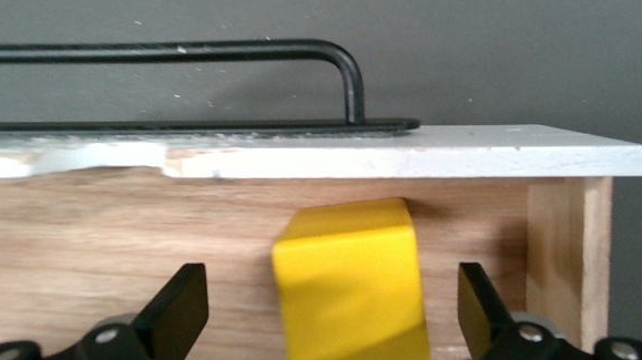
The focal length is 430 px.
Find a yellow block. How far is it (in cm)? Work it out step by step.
Position in the image: (345, 258)
Edge pixels: (279, 297), (419, 280)
Size in pixels = √((419 − 279)² + (297 − 280)²) = 141 px
Real size ≈ 5.0 cm
Depth = focal length × real size / size in pixels = 430 × 5.0 / 141 = 15.2 cm
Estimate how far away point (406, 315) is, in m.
0.153
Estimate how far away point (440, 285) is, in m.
0.201
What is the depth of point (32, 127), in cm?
16.1
